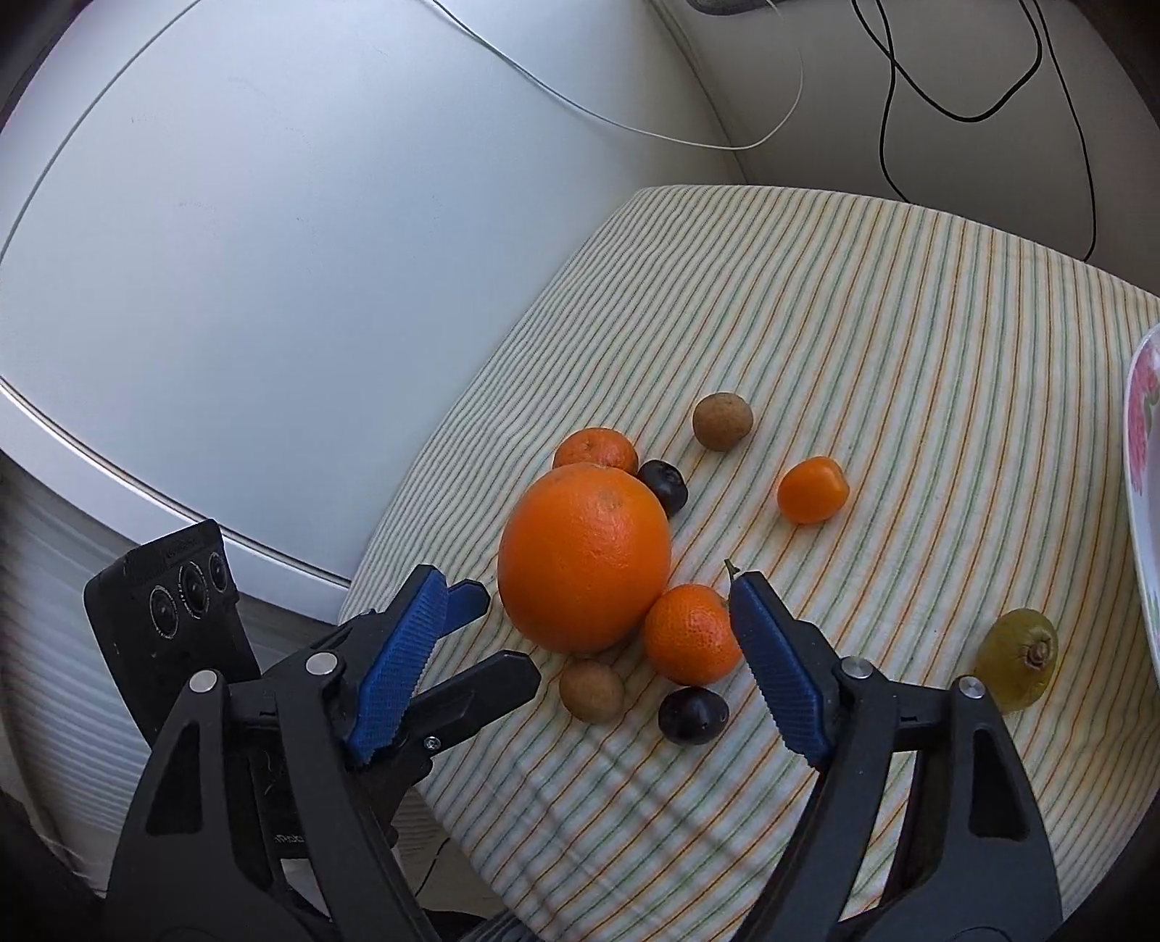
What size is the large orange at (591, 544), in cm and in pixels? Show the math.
Physical size ≈ 6.9 cm
Endpoints: (522, 633), (641, 482)
Size in pixels = √((641 − 522)² + (633 − 482)²) = 192 px
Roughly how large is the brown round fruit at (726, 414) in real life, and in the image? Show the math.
Physical size ≈ 2.6 cm
Endpoints: (698, 441), (743, 400)
Size in pixels = √((743 − 698)² + (441 − 400)²) = 61 px
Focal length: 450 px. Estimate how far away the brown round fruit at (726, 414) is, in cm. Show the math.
Depth = focal length × physical size ÷ size in pixels = 450 × 2.6 ÷ 61 = 19.2 cm
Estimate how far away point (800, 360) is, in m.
0.189
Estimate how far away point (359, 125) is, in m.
0.205
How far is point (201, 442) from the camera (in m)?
0.218
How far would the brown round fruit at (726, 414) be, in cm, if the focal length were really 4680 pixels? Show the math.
Depth = focal length × physical size ÷ size in pixels = 4680 × 2.6 ÷ 61 = 199.5 cm
